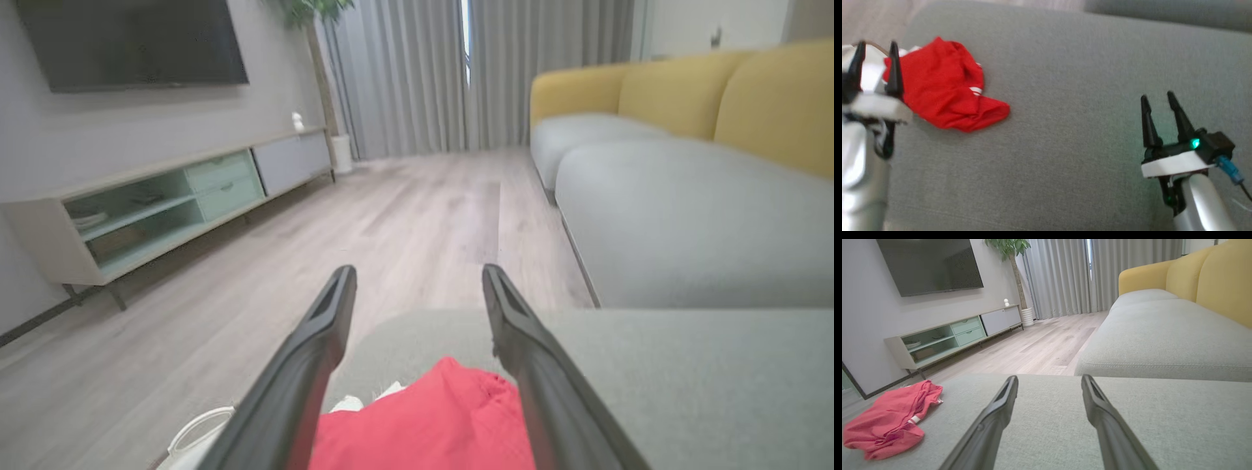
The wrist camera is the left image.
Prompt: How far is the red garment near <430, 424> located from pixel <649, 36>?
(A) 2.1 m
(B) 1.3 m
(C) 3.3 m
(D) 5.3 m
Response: C

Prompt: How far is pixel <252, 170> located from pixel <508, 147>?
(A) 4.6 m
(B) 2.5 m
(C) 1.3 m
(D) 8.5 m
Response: B

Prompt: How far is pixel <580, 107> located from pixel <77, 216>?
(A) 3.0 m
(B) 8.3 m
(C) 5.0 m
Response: A

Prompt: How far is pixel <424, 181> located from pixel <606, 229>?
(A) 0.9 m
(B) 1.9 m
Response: B

